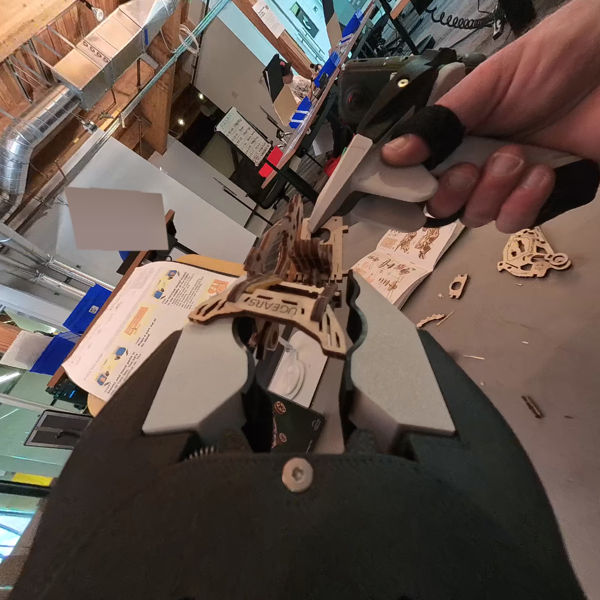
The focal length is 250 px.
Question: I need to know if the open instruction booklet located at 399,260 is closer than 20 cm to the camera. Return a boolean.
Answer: False

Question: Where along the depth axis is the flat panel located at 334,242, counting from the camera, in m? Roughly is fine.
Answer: 0.15 m.

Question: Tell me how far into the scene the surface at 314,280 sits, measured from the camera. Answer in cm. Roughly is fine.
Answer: 13 cm.

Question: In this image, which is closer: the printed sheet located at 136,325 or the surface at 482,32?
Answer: The printed sheet located at 136,325.

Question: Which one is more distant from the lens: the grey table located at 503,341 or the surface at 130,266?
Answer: The surface at 130,266.

